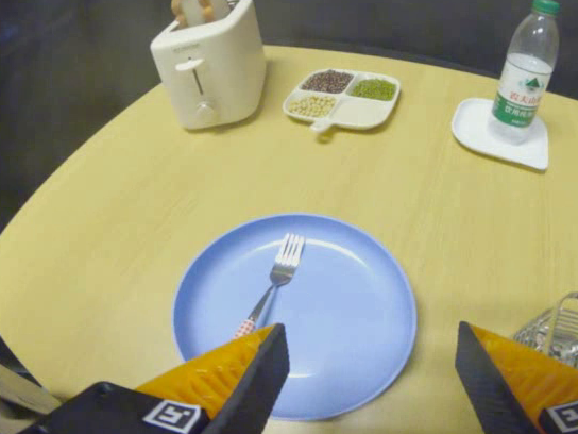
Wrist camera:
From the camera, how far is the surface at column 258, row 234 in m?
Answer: 0.341 m
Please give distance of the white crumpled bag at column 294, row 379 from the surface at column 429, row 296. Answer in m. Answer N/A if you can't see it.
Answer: N/A
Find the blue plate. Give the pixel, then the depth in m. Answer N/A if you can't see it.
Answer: column 353, row 331, 0.272 m
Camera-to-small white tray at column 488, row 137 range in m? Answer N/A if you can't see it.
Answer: 0.401 m
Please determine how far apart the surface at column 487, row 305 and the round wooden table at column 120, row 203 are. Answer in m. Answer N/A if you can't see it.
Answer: 0.452 m
